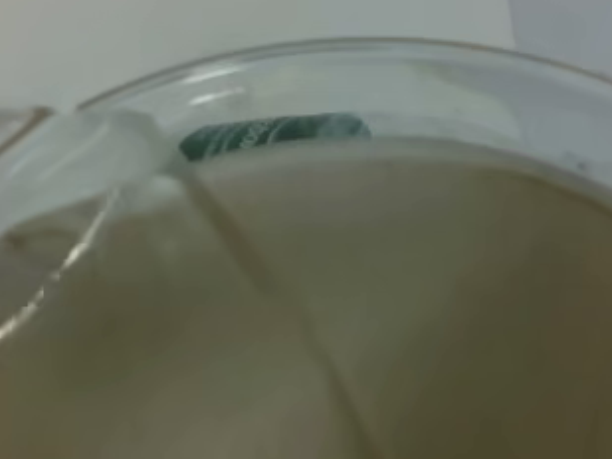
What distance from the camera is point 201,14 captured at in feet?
1.481

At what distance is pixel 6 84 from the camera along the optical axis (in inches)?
14.34

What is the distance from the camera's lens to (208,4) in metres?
0.455

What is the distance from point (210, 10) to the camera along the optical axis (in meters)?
0.456

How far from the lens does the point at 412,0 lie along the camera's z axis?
0.589m
